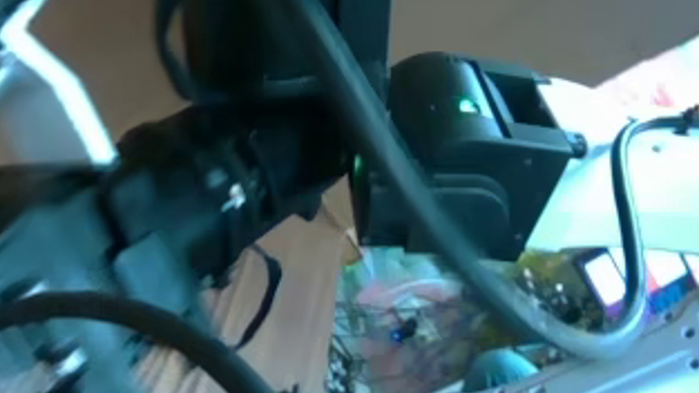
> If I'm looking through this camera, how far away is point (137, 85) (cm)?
67.4
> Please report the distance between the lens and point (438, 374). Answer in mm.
2488
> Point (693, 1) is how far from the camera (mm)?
852
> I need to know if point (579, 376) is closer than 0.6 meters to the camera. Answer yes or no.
Yes.
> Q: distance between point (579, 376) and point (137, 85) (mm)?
466
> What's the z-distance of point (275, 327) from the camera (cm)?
68.1
